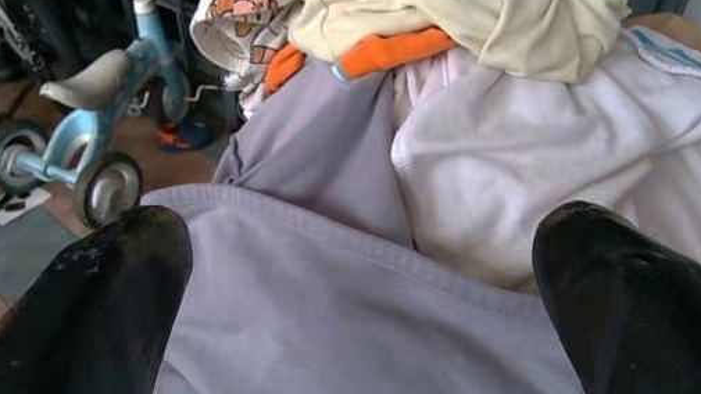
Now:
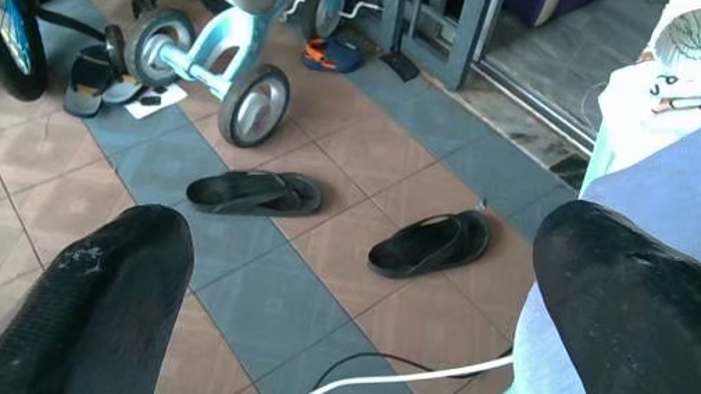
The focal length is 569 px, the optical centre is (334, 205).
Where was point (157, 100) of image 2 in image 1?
[22, 205]
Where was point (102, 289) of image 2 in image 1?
on the gripper
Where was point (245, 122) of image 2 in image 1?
[100, 207]
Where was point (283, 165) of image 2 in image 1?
hidden
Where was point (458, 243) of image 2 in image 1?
hidden
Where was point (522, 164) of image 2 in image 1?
hidden
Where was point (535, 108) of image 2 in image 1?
hidden
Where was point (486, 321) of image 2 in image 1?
hidden
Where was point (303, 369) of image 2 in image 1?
out of view
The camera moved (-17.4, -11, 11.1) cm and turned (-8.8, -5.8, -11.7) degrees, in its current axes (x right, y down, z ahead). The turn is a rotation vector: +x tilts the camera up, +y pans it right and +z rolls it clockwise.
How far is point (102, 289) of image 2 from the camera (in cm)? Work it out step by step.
In image 1: it moves with the camera, so can't triangulate
Depth ~ 6.9 cm
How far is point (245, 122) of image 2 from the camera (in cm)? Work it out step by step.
In image 1: (100, 207)
Lens distortion: small
Without the rotation = (100, 207) rotated by (8.8, 5.8, 11.7) degrees = (174, 80)
Parallax in x = 174 - 245 = -71 px
Pixels from centre = 174 - 334 = -160 px
Depth = (focal length * move right - pixels from centre * move ahead) / parallax = (569 * (-17.4) - (-160) * 11.1) / (-71) = (-9900.6 - (-1776)) / (-71) = -8124.6 / (-71) = 114.4 cm
